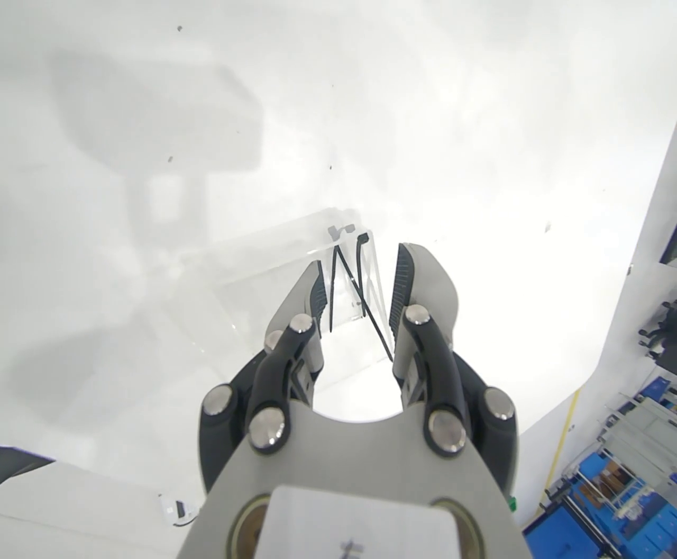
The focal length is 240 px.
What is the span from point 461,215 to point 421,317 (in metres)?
0.133

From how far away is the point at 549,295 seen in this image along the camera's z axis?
293 mm

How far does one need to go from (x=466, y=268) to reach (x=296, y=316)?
0.176 metres

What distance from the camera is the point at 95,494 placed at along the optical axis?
0.914 metres

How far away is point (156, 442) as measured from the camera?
0.162 m

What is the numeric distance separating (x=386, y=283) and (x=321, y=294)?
85mm

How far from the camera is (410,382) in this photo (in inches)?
3.06

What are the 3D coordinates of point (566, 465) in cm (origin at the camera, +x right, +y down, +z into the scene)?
(325.4, 319.8, 368.5)

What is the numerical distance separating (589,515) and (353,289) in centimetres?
593.3

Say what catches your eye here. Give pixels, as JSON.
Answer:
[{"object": "clear plastic tray", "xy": [275, 250]}]

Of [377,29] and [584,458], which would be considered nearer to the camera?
[377,29]

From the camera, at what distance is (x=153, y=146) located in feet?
0.338

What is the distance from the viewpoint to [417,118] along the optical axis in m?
0.143

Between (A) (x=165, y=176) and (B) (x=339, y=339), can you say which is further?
(B) (x=339, y=339)

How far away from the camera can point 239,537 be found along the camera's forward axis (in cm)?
4.3

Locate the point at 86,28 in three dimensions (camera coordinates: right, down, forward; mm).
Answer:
(-99, -84, 84)

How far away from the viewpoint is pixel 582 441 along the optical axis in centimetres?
351.2

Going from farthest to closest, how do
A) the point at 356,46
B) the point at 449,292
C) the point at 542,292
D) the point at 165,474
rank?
the point at 542,292
the point at 165,474
the point at 356,46
the point at 449,292
